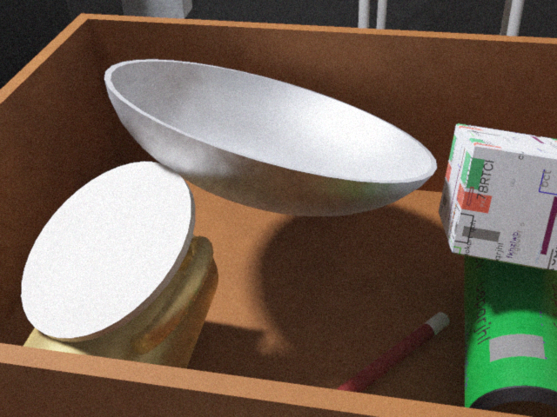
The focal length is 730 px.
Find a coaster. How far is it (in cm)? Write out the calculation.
Pixel: (109, 252)
Edge pixels: (38, 329), (178, 175)
Size in pixels = √((178 − 38)² + (329 − 175)²) = 208 px
Real size ≈ 9.2 cm
Depth = focal length × real size ÷ size in pixels = 730 × 9.2 ÷ 208 = 32.3 cm
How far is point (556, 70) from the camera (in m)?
0.454
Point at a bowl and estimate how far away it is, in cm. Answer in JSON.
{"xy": [266, 135], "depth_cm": 45.8}
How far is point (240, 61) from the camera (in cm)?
49.3
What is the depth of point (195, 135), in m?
0.432
